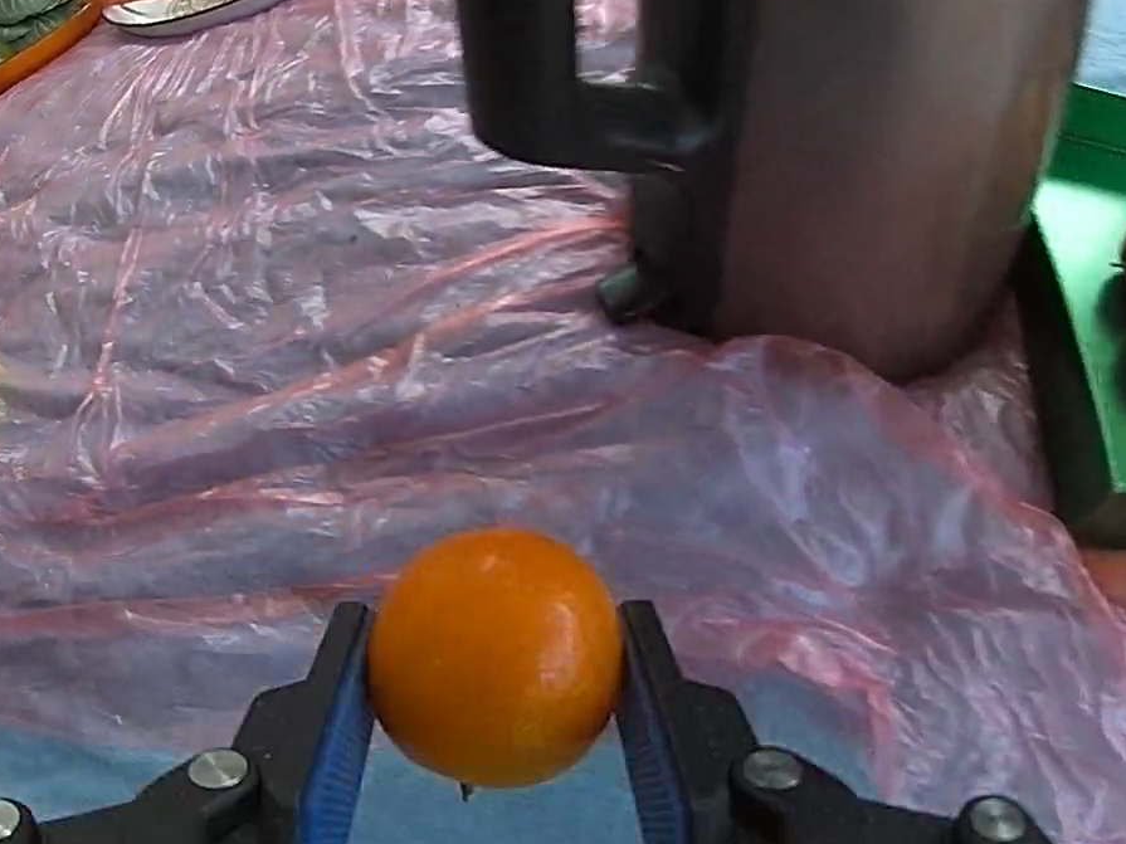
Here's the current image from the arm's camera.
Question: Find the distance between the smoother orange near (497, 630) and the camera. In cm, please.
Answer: 9.4

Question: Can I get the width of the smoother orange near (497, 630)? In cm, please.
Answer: 3.4

